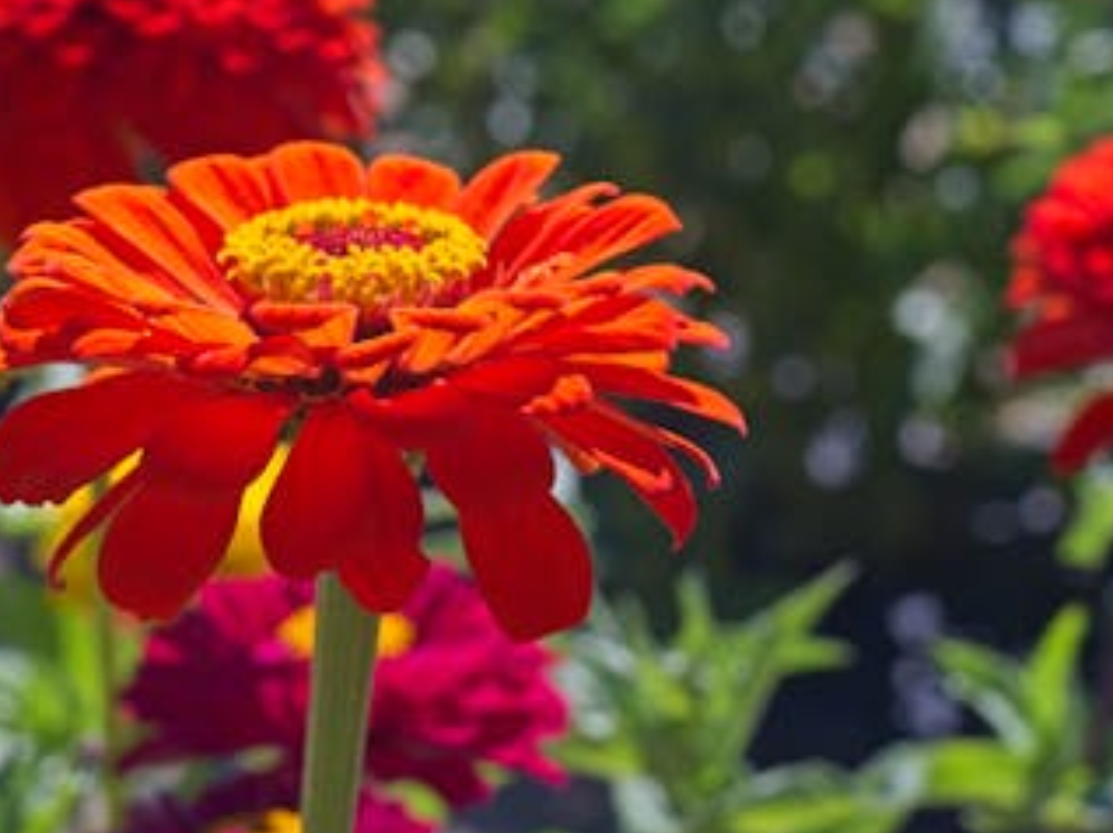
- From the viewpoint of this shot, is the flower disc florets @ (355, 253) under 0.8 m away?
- Yes.
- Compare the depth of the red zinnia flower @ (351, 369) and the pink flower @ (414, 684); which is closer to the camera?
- The red zinnia flower.
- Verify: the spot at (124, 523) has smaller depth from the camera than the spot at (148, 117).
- Yes.
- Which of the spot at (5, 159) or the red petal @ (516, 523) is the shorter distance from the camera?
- The red petal @ (516, 523).
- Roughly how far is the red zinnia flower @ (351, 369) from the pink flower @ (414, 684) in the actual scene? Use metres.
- 0.132 m.
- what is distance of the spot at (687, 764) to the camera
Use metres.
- 0.714 m.
